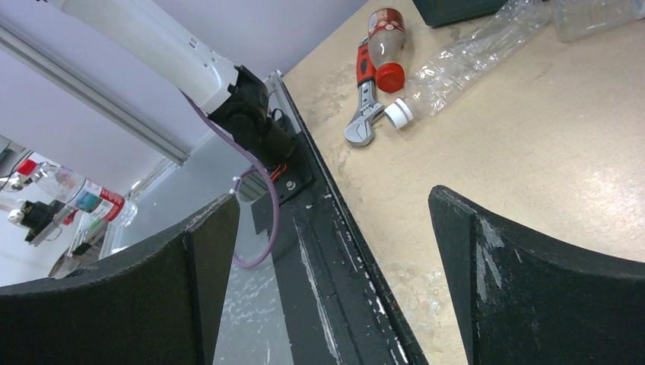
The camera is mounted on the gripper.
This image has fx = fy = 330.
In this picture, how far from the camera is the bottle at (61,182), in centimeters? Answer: Roughly 70.6 cm
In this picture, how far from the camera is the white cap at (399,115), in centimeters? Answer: Roughly 41.3 cm
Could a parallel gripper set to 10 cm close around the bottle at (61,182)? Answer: Yes
